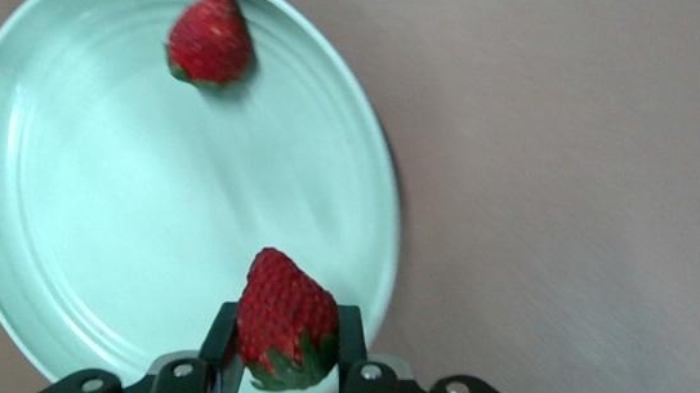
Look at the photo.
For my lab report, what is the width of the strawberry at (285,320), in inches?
1.1 in
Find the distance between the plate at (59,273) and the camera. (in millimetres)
240 mm
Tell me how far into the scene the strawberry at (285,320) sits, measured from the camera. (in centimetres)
13.6 cm
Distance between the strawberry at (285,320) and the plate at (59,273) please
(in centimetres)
15.7 cm
